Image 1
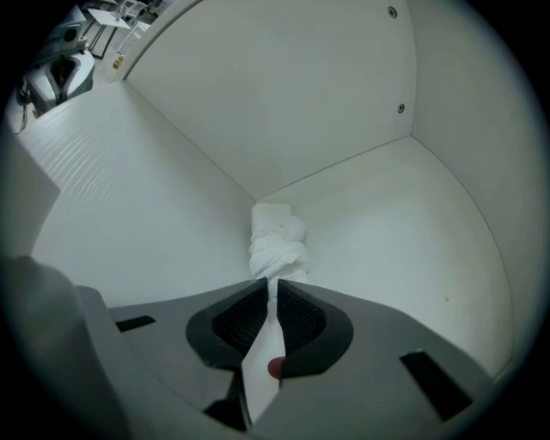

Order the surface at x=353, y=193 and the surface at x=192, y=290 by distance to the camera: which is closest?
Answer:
the surface at x=192, y=290
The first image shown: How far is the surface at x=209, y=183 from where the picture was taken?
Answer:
0.139 m
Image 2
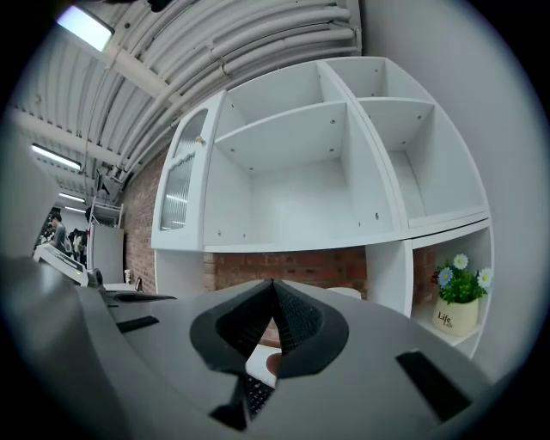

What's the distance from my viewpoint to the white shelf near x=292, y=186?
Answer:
0.505 m
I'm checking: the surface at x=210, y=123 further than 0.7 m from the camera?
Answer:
no
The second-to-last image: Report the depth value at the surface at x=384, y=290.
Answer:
0.096 m
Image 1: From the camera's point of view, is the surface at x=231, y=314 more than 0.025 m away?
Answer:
yes
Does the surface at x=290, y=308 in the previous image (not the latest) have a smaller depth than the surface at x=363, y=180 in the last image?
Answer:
yes
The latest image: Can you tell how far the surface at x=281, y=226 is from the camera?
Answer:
0.493 m
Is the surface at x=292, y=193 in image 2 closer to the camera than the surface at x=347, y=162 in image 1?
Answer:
no
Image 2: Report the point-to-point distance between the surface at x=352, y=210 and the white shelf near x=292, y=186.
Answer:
0.243 m
